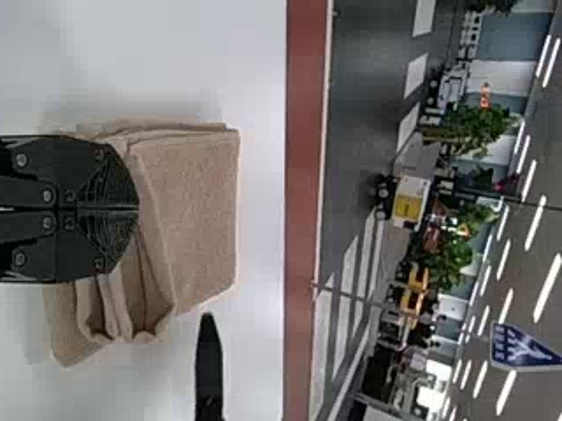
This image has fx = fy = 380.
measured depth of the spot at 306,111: 2.84 m
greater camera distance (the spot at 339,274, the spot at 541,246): the spot at 541,246
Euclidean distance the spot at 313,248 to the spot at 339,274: 1.20 m
